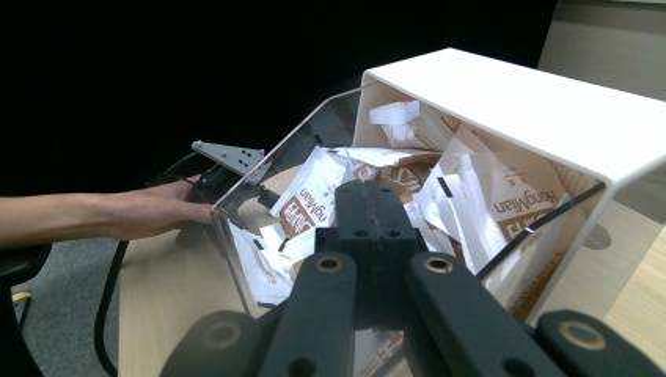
Prompt: Guess how far pixel [223, 296] is from the lens. Reply in plain English.
Response: Looks like 393 mm.

Prompt: How far does the camera sit from pixel [497, 204]? Reply in plain English.
Response: About 138 mm.

Prompt: How far apart, point to point, are pixel [223, 296] and pixel [341, 258]? Reply in plain English.
Response: Roughly 360 mm in a straight line.

